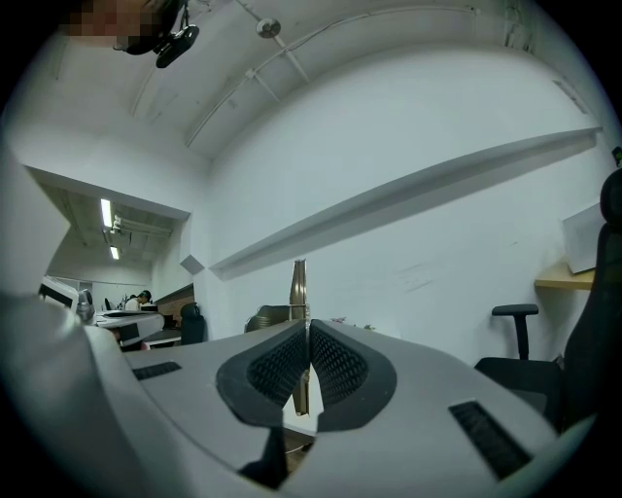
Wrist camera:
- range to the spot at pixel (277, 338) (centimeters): 8
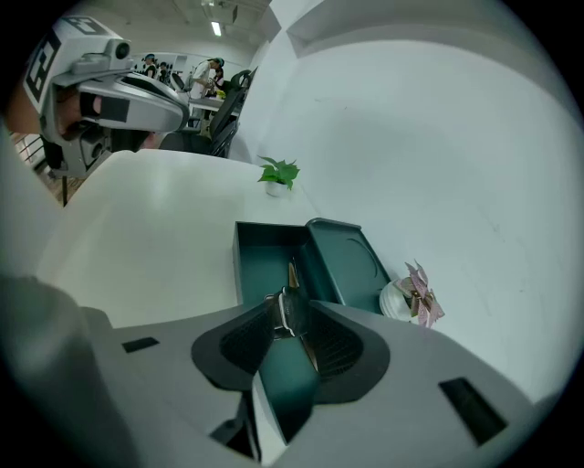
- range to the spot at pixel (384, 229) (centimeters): 24
